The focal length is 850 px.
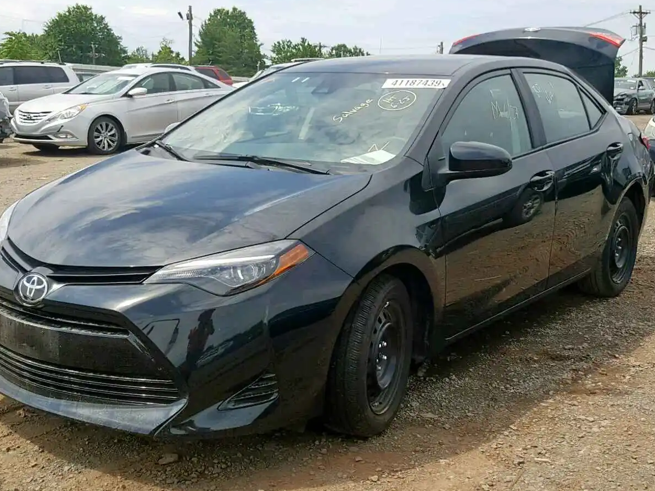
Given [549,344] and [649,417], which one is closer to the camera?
[649,417]

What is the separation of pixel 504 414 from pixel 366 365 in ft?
2.91

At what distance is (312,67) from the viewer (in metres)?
4.91

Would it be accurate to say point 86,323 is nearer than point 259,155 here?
Yes

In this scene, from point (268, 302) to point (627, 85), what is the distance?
34.3 meters

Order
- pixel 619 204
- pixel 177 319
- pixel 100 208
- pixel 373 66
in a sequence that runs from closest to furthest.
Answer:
pixel 177 319, pixel 100 208, pixel 373 66, pixel 619 204

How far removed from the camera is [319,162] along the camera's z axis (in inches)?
154

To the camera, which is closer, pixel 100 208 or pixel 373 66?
pixel 100 208

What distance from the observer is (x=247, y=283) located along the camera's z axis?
3076 millimetres

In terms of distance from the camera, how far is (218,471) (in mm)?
3303

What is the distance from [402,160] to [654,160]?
6804 mm

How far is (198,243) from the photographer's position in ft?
10.4

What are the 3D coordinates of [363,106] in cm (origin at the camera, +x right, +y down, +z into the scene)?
(18, -70, 429)

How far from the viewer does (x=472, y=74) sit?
445 cm

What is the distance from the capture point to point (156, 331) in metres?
2.97

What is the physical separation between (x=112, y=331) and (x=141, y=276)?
0.22 m

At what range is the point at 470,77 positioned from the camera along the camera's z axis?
174 inches

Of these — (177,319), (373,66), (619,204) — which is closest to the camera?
(177,319)

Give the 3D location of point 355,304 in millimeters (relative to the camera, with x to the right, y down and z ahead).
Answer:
(110, 233, 3364)

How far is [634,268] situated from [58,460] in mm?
4848

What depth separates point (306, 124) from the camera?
4.28 metres

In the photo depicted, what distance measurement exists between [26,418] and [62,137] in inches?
452

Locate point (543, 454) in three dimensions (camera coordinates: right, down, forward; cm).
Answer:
(89, 86, 352)
